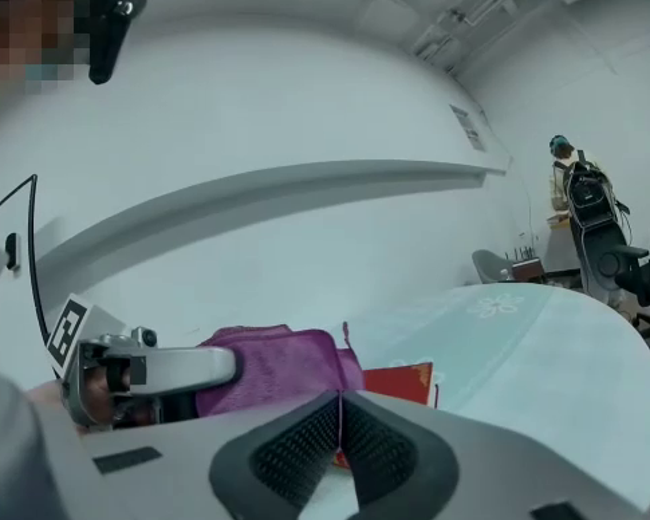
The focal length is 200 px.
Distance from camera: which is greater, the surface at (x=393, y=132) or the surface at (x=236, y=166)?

the surface at (x=393, y=132)

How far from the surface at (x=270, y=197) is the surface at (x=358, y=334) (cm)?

roughly 71.9cm

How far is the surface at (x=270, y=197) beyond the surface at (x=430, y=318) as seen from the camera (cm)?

roughly 37.3cm

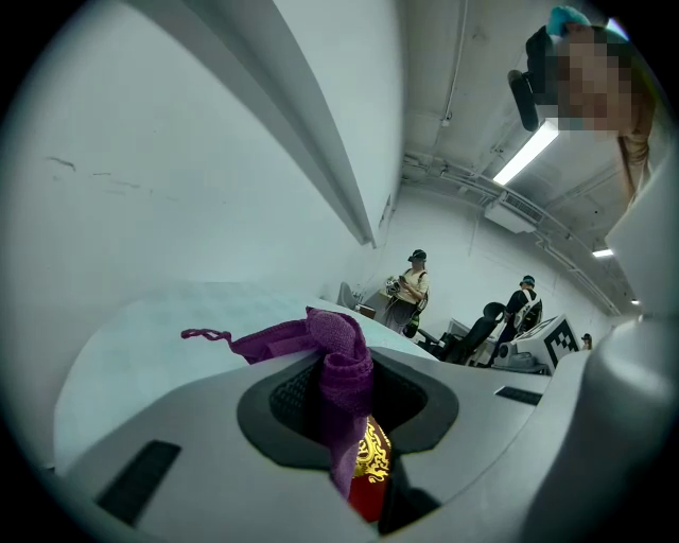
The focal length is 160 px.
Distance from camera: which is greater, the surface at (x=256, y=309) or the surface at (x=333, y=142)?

the surface at (x=333, y=142)

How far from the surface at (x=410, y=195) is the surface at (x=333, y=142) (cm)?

roughly 290.8cm

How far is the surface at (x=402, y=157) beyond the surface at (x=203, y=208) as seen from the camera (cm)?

roughly 179.3cm

